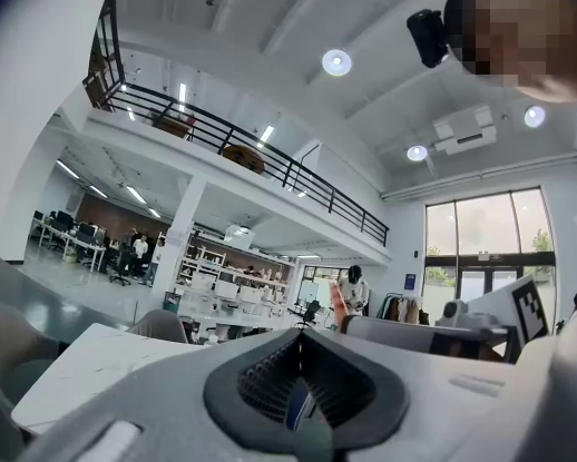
[request] Between the point at (182, 330) and the railed mezzanine near (227, 139), how much farther out is the latter?
a: 1.3 m
b: 4.9 m
c: 3.1 m
d: 2.0 m
[reply] d
[request] Between the point at (313, 224) and the point at (340, 190), how much farther out is the latter?
a: 2.1 m
b: 4.0 m
c: 1.1 m
d: 7.9 m
[reply] c
[request] Depth of the point at (412, 259) from the viewer?
a: 2.8 m
b: 4.2 m
c: 6.4 m
d: 9.7 m
[reply] b
